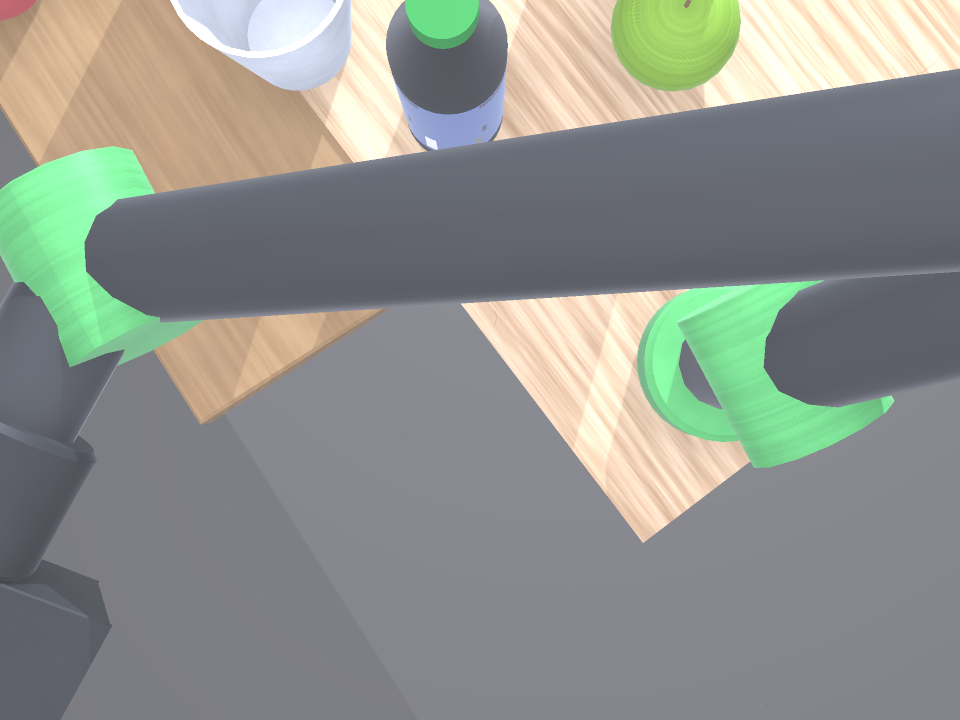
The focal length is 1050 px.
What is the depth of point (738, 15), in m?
0.56
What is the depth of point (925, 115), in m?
0.25
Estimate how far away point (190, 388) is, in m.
0.61
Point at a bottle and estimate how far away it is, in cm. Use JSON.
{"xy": [449, 70], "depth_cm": 45.8}
